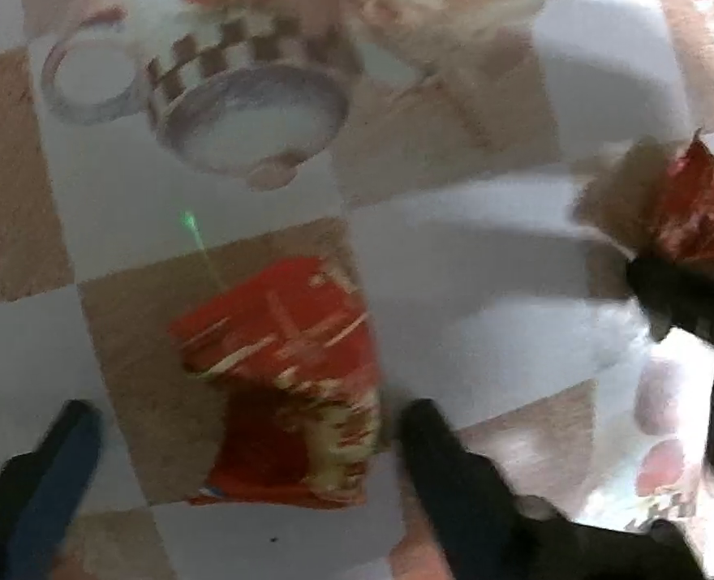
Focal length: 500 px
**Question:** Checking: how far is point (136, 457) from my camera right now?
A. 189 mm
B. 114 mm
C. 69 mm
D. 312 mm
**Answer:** B.

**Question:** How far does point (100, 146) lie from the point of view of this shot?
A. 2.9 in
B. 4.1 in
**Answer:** B.

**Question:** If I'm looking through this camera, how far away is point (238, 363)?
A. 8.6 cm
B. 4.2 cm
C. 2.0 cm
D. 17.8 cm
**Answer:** A.

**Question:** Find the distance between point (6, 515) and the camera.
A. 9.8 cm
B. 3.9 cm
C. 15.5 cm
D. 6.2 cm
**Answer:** D.

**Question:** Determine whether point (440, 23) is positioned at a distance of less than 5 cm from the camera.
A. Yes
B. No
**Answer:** B.

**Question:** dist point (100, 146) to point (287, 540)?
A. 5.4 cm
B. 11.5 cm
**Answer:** B.

